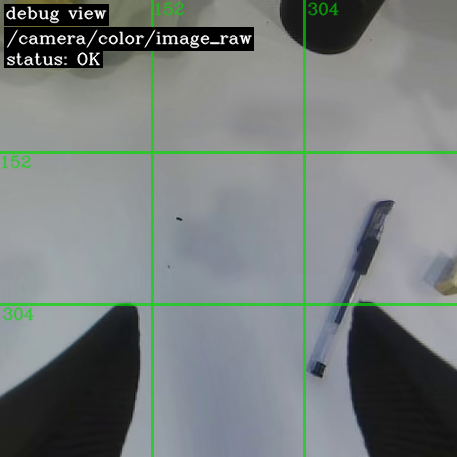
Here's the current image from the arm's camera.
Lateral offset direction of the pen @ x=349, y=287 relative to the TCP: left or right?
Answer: right
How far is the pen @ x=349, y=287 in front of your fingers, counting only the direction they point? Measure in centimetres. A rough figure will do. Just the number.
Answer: 20
